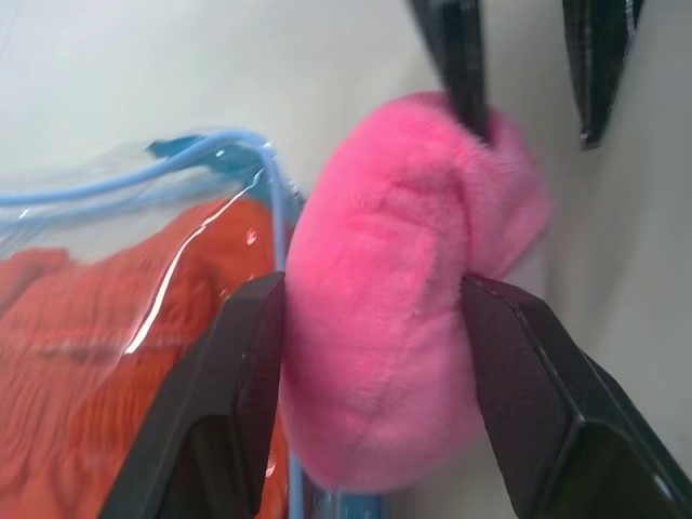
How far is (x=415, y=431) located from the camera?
8.5 cm

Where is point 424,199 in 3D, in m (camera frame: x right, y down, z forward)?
(0.016, -0.013, 0.089)

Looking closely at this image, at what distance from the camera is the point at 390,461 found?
0.087m

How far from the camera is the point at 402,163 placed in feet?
0.292

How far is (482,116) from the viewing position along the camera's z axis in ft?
0.283

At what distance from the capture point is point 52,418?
0.476 ft

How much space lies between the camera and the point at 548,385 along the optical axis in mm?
62

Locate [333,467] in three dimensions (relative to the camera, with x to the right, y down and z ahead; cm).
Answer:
(-0.3, 4.3, 8.9)

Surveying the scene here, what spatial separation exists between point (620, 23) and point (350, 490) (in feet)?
0.368

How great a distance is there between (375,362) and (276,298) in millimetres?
23

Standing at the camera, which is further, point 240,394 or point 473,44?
point 473,44

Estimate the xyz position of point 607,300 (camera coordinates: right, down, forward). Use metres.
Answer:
(0.085, 0.013, 0.137)

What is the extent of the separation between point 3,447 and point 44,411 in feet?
0.060

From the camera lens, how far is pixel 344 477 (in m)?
0.089

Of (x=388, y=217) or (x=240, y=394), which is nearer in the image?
(x=240, y=394)

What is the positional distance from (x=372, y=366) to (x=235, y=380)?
0.100 feet

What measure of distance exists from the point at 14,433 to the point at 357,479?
133mm

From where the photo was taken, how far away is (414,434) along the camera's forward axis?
85 mm

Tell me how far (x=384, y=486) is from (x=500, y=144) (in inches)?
2.99

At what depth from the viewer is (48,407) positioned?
0.483ft

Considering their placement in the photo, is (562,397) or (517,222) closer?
(562,397)
